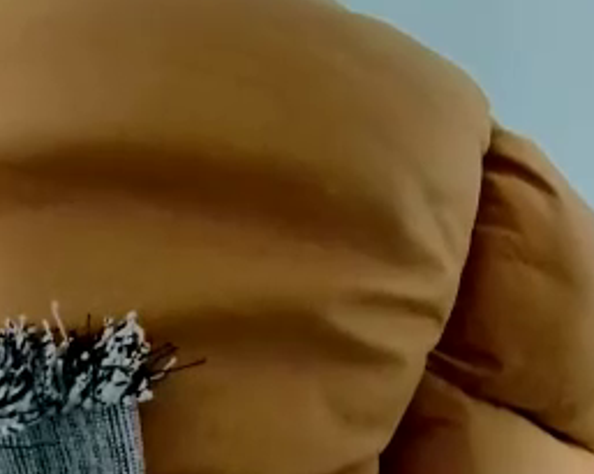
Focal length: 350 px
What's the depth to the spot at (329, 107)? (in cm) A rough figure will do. 14 cm
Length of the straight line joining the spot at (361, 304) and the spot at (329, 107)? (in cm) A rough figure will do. 7 cm
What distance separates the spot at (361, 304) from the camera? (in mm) 136 mm
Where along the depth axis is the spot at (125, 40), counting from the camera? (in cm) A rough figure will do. 12 cm
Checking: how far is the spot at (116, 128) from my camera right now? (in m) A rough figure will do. 0.10 m
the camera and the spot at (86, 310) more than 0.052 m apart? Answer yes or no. Yes
